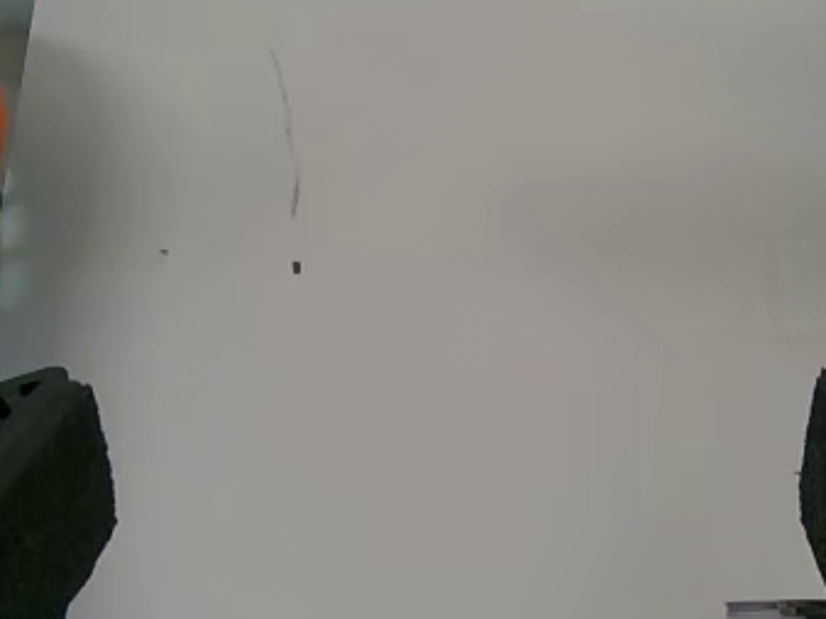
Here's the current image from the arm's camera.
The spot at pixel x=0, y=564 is 307 mm above the table.
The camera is 408 mm above the table.
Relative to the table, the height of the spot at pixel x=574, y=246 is 0 mm.
